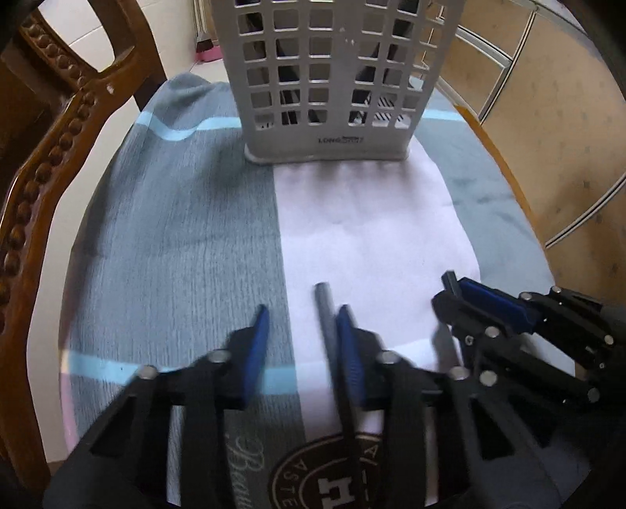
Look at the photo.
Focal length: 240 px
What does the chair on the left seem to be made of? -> Carved dark wood
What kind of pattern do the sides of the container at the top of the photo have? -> A grid of rectangular holes
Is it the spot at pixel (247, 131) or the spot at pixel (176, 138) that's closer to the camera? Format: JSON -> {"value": "spot at pixel (247, 131)"}
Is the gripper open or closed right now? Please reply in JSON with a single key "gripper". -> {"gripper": "open"}
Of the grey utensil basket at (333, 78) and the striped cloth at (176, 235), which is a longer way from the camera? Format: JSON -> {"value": "striped cloth"}
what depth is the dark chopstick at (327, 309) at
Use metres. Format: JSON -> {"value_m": 0.13}
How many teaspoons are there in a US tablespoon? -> There are three teaspoons in one US tablespoon.
